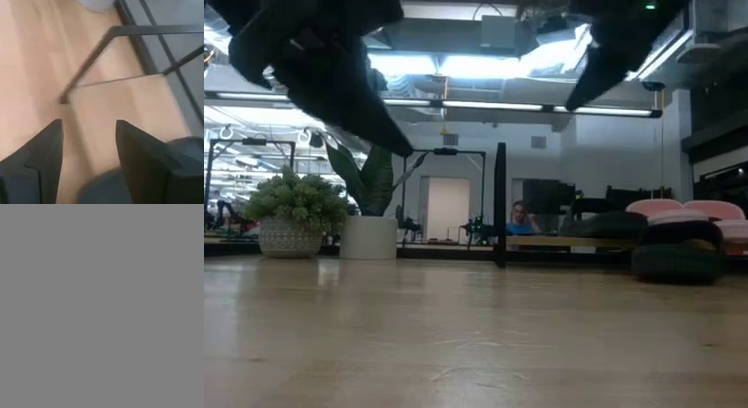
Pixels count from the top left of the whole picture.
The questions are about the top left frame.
> Which would the camera see as farther away: the spot at [146, 139] or the dark slide near [196, 150]?
the dark slide near [196, 150]
> Guess how far the spot at [37, 10] is from the lens.
about 36.5 cm
> Need to know the nearer one: the spot at [28, 139] or the spot at [131, 97].
the spot at [28, 139]
> From this vantage point, how far off is the spot at [75, 114]?
about 28.9 cm
> What is the distance between the dark slide near [196, 150] and the spot at [28, 139], measured point to point?
about 23.4 cm
> Measure the spot at [75, 114] to the spot at [131, 97], straight line.
about 10.2 cm
> For the log: distance between the spot at [60, 199] and the spot at [146, 139]?
about 24.5 cm
